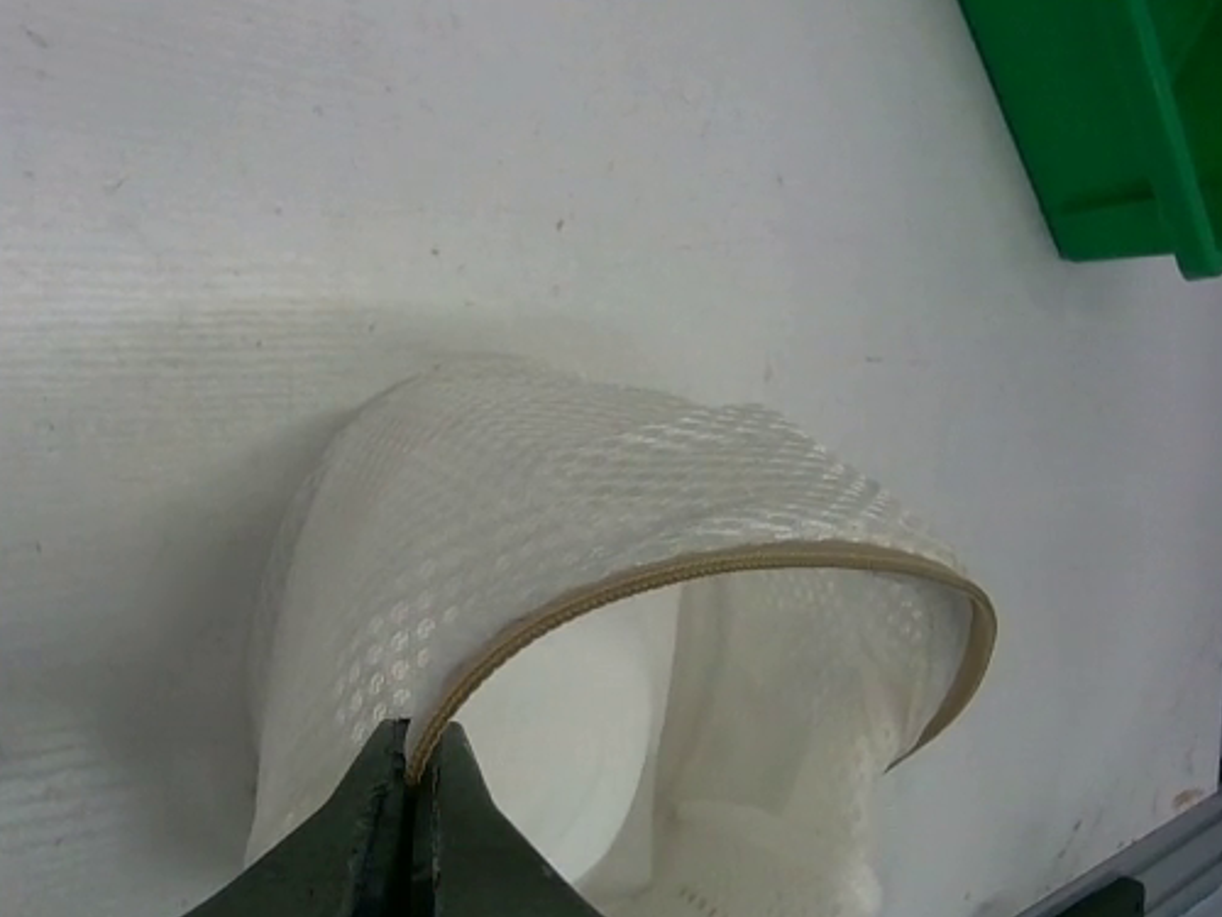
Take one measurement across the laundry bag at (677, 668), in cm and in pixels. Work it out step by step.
True size: about 15.9 cm
Endpoints: (268, 579), (944, 727)
Size in pixels = sqrt((944 - 268)^2 + (727 - 579)^2) = 692 px
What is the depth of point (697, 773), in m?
0.253
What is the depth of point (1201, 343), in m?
0.543
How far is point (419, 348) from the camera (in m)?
0.252
